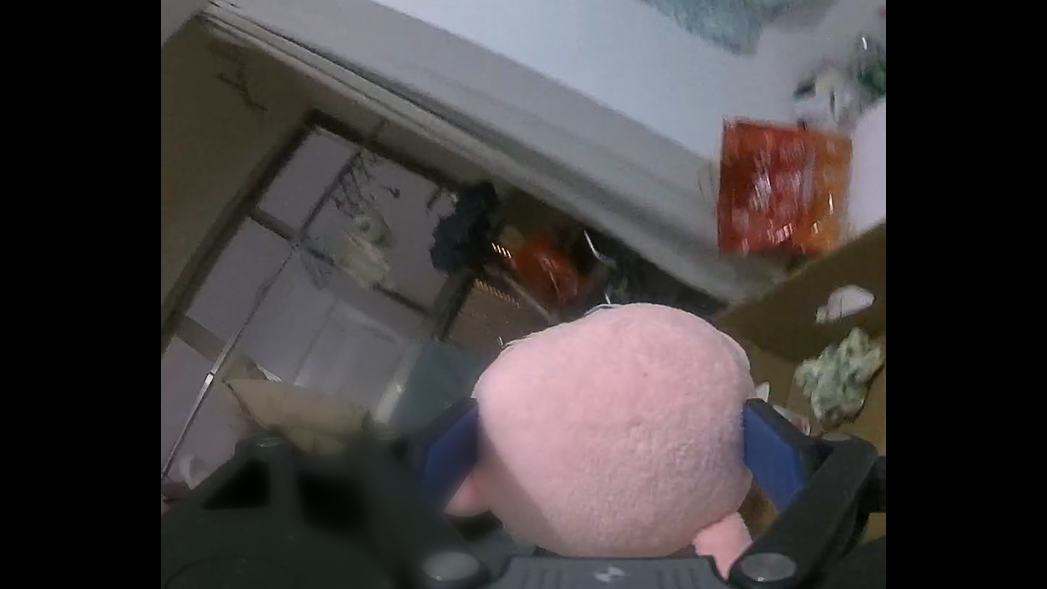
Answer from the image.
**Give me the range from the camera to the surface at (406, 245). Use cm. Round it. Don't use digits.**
three hundred twenty-two centimetres

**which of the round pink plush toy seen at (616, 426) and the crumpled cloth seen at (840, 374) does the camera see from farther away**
the crumpled cloth

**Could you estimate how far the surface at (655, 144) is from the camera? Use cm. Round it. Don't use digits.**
one hundred sixty-seven centimetres

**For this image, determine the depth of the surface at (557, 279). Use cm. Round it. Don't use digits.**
two hundred fifty-seven centimetres

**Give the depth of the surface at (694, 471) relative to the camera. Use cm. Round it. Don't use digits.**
eleven centimetres

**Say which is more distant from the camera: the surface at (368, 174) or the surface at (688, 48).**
the surface at (368, 174)

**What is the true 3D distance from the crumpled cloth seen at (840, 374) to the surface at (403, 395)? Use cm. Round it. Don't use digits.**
two hundred seventy-two centimetres

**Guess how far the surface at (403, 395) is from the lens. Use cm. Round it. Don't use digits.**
two hundred eighty-eight centimetres

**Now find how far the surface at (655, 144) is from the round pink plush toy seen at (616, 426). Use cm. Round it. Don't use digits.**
one hundred sixty-nine centimetres

